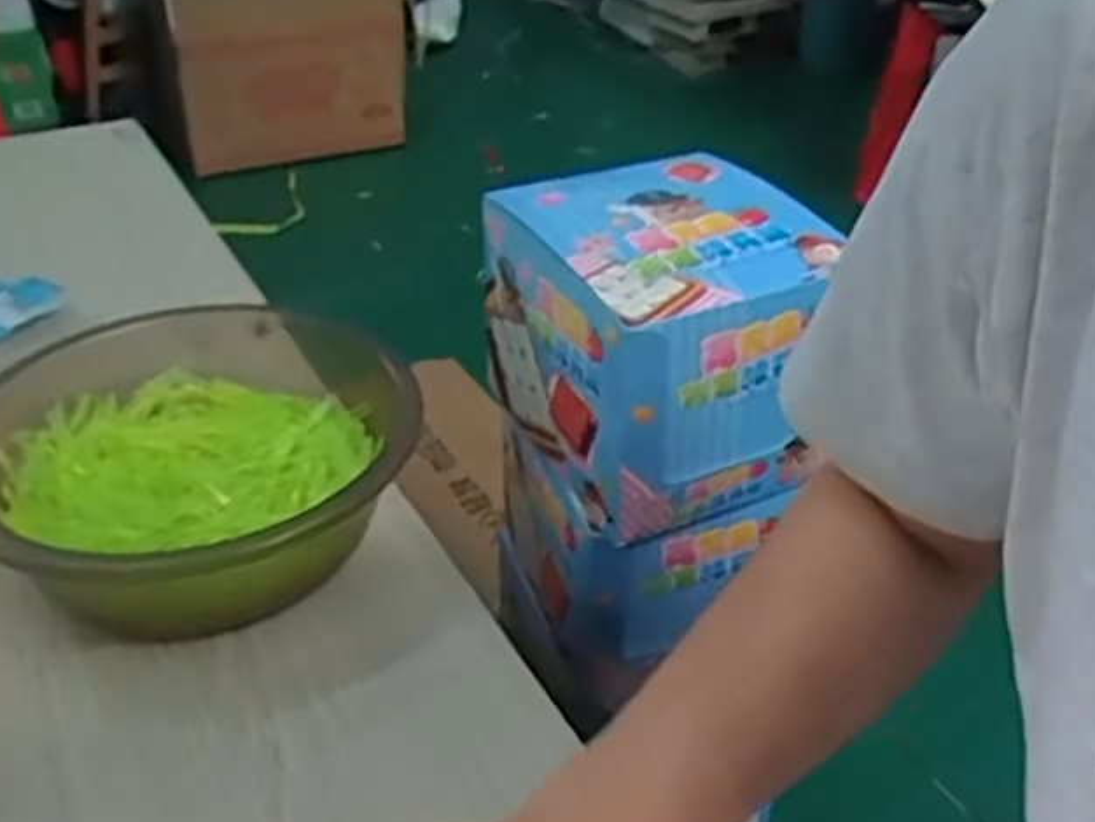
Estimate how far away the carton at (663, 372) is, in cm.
64.2
